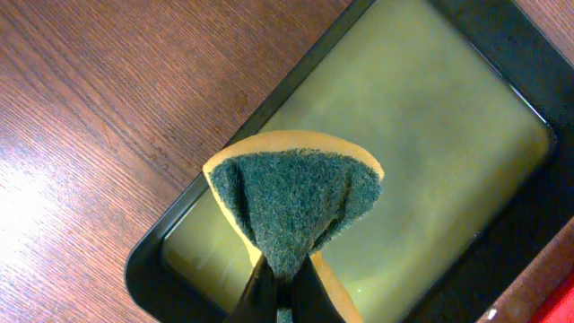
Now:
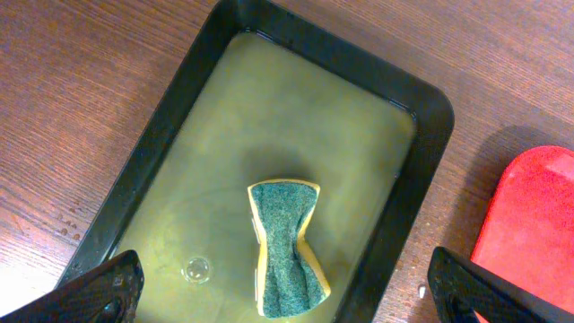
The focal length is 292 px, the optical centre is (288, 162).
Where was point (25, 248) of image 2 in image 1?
[111, 163]
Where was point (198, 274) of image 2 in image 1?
hidden
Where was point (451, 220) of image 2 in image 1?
[547, 256]
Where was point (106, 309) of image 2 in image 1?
on the gripper
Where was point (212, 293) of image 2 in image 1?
hidden
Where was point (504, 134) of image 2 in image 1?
out of view
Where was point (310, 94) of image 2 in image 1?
[452, 81]
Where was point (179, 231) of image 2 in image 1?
hidden
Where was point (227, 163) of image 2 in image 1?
[342, 133]
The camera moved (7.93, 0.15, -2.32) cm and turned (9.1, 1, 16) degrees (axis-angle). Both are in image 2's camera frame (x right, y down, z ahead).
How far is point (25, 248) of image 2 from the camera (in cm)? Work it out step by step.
Match in image 1: (111, 163)
Lens distortion: small
With the camera's turn undone = (111, 163) rotated by (-9.1, -1, -16) degrees = (113, 261)
Parallax in x = 113 - 25 = 88 px
Pixels from centre = 113 - 288 = -175 px
Depth = (focal length × move right - pixels from centre × move ahead) / parallax = (292 × 7.93 - (-175) × (-2.32)) / 88 = (2315.56 - 406) / 88 = 1909.56 / 88 = 21.7 cm
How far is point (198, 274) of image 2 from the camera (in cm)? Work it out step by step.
Match in image 1: hidden, so can't triangulate
Depth by eye ≈ 21.9 cm
